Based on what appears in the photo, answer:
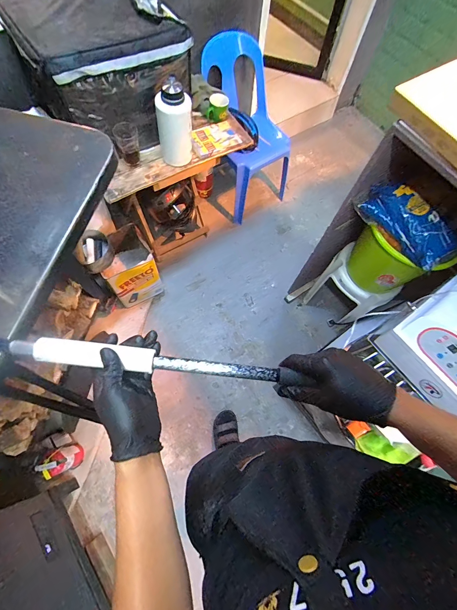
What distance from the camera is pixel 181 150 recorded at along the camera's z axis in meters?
1.088

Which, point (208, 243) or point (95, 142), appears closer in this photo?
point (95, 142)

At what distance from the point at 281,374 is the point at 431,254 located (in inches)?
30.76

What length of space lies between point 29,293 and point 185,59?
102.7 centimetres

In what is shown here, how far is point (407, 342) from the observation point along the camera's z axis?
2.614 ft

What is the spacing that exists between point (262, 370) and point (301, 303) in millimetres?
1368

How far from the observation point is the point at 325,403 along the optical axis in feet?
1.233

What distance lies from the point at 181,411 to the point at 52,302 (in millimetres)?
784

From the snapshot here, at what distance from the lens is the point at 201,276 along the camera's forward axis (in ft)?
5.951

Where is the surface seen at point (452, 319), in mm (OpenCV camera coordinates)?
(579, 37, 746)

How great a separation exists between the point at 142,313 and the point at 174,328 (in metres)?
0.203

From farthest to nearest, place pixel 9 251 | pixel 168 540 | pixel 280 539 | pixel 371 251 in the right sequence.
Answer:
pixel 371 251 → pixel 9 251 → pixel 168 540 → pixel 280 539

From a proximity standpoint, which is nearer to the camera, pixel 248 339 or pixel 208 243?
pixel 248 339

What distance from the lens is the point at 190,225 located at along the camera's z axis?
1609mm

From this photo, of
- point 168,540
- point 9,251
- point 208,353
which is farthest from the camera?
point 208,353

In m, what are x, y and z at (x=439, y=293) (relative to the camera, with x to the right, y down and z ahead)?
(0.598, -0.032, 0.819)

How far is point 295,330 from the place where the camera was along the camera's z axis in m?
1.691

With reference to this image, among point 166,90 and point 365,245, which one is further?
point 365,245

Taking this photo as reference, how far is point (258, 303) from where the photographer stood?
1.704 m

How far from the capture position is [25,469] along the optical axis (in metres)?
1.057

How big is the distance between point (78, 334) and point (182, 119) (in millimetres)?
921

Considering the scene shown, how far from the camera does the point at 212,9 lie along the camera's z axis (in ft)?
4.052

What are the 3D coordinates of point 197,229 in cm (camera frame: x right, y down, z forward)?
(-19.1, -46.4, 177.5)
